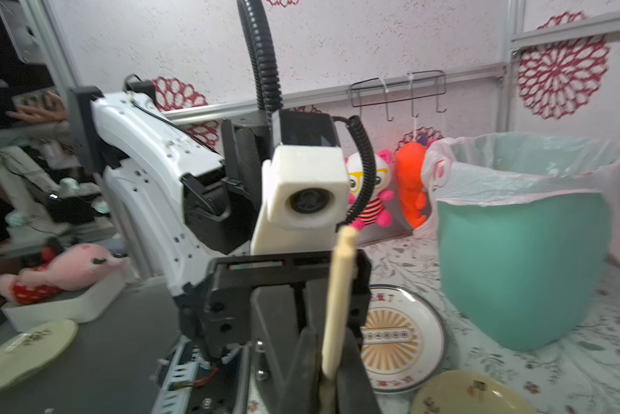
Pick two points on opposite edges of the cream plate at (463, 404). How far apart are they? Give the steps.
True span ≈ 13.7 cm
Opposite edges: (412, 404), (528, 404)
Span in pixels = 528 - 412 = 116 px
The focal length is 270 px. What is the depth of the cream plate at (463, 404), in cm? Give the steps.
Distance = focal length · true span / span in pixels = 270 · 13.7 / 116 = 31.9 cm
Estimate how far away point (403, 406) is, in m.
0.35
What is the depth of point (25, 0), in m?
0.51
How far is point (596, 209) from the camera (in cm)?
30.3
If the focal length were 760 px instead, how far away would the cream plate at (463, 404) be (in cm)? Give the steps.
Distance = focal length · true span / span in pixels = 760 · 13.7 / 116 = 89.8 cm
